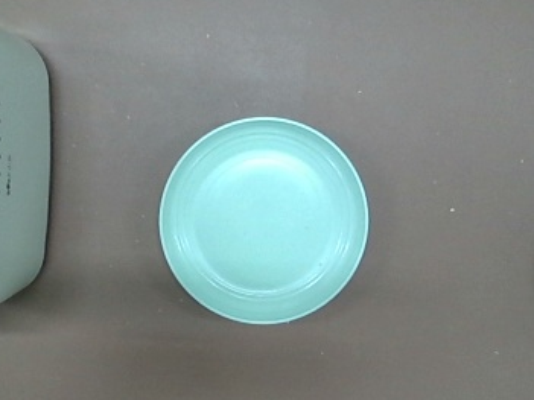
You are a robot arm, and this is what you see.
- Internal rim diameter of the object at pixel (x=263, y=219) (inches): 7.3
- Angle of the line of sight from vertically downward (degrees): 6
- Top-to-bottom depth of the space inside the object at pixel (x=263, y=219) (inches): 0.6
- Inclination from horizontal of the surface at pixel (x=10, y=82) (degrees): 90
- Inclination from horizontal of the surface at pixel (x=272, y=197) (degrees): 1
